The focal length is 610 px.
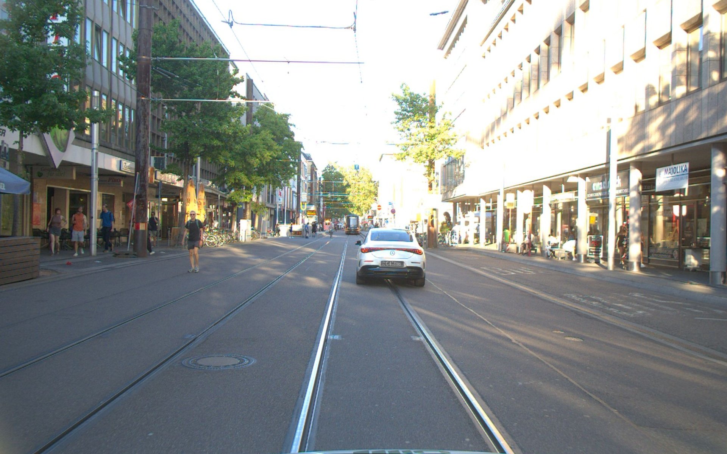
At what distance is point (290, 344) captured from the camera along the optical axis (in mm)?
7829

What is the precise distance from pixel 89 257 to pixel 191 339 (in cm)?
1583

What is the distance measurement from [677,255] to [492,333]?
19565mm

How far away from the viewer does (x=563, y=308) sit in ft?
41.3

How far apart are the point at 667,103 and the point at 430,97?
2452 centimetres

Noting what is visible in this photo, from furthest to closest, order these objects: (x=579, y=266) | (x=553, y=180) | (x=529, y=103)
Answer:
(x=529, y=103) > (x=553, y=180) > (x=579, y=266)

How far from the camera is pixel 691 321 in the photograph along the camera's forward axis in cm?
1101

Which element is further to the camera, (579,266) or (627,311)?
(579,266)

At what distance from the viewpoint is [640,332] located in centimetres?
1003

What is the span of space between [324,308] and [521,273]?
12131 millimetres

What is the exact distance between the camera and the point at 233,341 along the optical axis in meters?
8.04

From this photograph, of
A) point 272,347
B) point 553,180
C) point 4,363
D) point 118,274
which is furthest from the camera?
point 553,180

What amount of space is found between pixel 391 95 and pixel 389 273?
103 ft

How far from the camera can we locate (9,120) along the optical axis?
15.9 m

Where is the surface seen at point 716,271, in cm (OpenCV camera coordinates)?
(976, 128, 1720)

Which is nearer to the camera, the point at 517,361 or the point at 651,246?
the point at 517,361

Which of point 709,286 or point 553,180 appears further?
point 553,180

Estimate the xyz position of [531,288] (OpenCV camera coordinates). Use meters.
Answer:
(4.53, 1.73, 17.08)

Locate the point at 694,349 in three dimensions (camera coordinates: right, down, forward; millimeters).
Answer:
(4637, 1717, 8725)

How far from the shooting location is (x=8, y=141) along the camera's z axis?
18115 mm

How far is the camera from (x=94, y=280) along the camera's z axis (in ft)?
49.6

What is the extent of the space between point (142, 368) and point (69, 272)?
1178cm

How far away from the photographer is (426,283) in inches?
661
